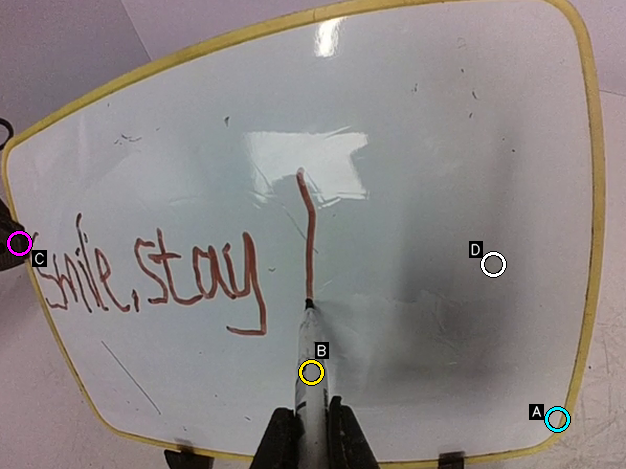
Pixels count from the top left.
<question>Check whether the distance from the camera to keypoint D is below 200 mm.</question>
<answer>Yep.</answer>
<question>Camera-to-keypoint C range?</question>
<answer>About 166 mm.</answer>
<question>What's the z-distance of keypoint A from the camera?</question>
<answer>About 132 mm.</answer>
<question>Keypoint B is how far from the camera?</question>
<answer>About 104 mm.</answer>
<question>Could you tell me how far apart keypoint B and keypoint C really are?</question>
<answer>About 189 mm.</answer>
